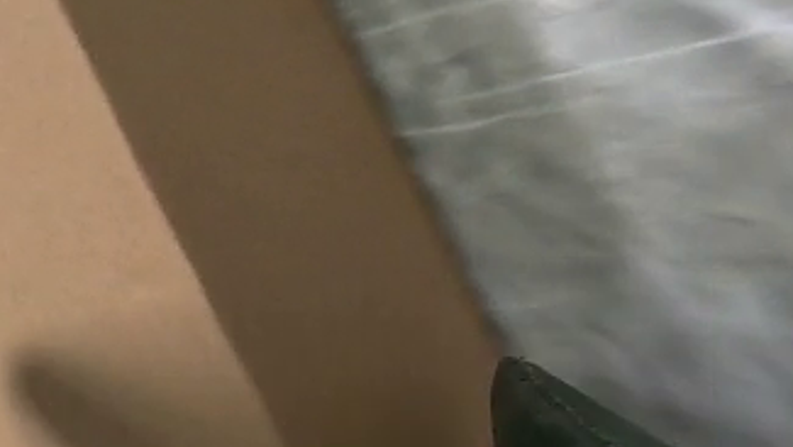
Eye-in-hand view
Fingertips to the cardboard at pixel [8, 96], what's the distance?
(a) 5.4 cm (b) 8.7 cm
a
